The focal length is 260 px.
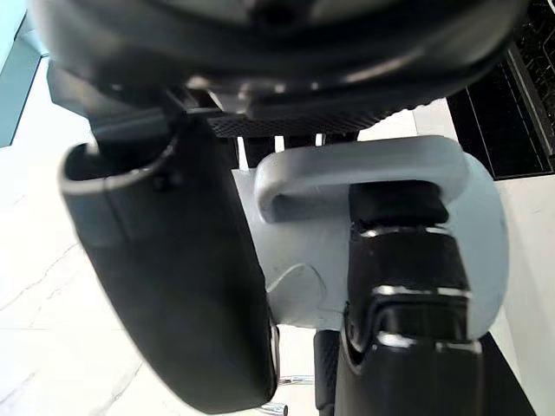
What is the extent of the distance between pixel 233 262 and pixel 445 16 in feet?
0.204

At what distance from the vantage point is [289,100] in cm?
5.1

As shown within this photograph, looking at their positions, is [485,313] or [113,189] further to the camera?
[485,313]

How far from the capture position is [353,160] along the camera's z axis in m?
0.063

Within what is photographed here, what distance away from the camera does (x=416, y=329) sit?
49 millimetres

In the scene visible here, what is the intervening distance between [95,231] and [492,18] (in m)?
0.085

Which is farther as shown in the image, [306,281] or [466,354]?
[306,281]

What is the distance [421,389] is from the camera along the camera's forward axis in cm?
4.8

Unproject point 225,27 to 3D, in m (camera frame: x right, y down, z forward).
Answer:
(-0.009, -0.029, 0.041)

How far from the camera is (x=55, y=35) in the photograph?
0.142ft

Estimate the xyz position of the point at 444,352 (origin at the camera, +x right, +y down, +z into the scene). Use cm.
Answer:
(2.9, 2.6, 4.7)

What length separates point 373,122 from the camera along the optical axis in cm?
6.7

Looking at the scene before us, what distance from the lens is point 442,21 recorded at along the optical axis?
0.044 metres

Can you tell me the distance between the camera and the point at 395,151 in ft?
0.204

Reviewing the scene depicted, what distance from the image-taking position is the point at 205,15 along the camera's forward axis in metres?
0.040

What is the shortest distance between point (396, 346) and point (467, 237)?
47 millimetres

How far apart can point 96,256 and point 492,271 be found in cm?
10.6

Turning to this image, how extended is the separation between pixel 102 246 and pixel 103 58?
3.5cm

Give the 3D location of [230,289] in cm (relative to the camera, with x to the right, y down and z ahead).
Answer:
(-1.3, 1.8, 6.2)

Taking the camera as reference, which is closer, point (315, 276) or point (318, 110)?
point (318, 110)

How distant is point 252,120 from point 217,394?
0.254 ft
